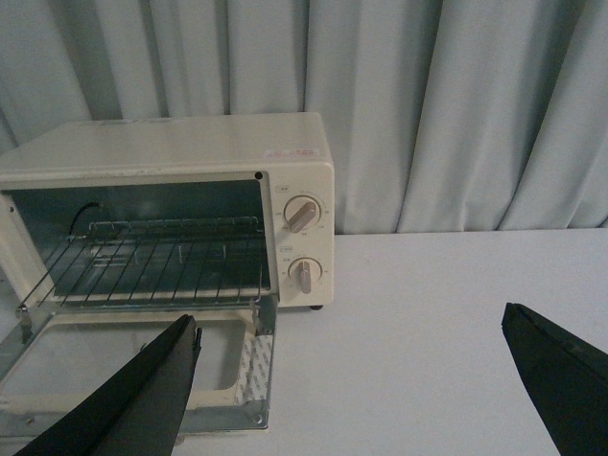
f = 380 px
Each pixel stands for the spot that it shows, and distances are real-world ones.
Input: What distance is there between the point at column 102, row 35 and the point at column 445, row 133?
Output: The 3D distance between the point at column 102, row 35 and the point at column 445, row 133 comes to 46.2cm.
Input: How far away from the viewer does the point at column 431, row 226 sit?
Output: The estimated depth of the point at column 431, row 226 from the camera is 62.7cm.
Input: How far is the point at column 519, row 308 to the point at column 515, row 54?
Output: The distance from the point at column 519, row 308 to the point at column 515, row 54 is 49.5cm.
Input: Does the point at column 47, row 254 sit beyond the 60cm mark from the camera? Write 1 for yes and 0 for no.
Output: 0
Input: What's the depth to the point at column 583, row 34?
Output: The depth of the point at column 583, row 34 is 45.0cm.
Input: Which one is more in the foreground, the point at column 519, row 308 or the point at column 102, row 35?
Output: In the depth comparison of the point at column 519, row 308 and the point at column 102, row 35, the closer one is the point at column 519, row 308.
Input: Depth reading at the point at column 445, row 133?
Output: The z-distance from the camera to the point at column 445, row 133 is 52.4cm.
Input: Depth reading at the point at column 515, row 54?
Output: In camera coordinates, the point at column 515, row 54 has a depth of 47.5cm.
